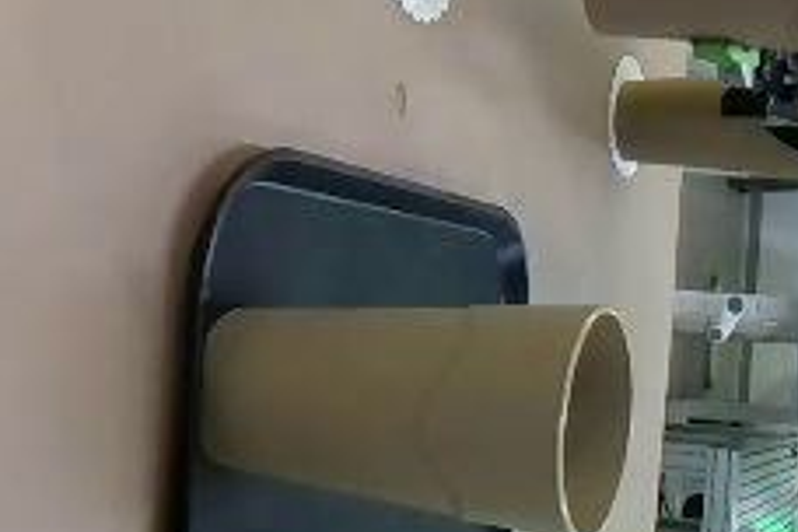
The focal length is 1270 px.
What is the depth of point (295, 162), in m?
0.519
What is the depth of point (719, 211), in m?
3.588
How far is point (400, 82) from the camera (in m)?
0.630
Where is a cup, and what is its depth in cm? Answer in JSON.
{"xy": [488, 414], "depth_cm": 42.7}
